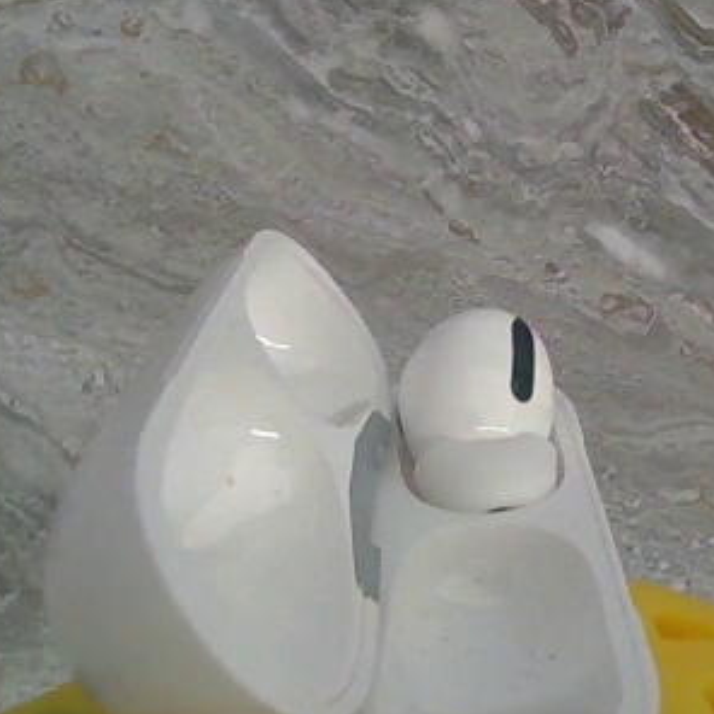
To close the gap between the seated earbud at pixel (476, 387) and the lid by moving only the seated earbud at pixel (476, 387), which way should the arm slide it in the image, right or left?
Left.

To slide the lid to the nearest side edge of the photo, which way should it move, right or left?
Left.

Moving the lid and the seated earbud at pixel (476, 387) only sideways so that one eclipses the other as seen from the camera, which gets eclipsed, the seated earbud at pixel (476, 387) or the lid?
The seated earbud.

